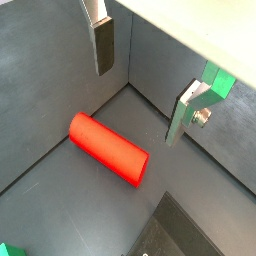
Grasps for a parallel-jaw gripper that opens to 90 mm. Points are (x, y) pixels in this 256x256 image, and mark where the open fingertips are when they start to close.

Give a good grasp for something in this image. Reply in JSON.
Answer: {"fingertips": [[103, 179], [108, 126]]}

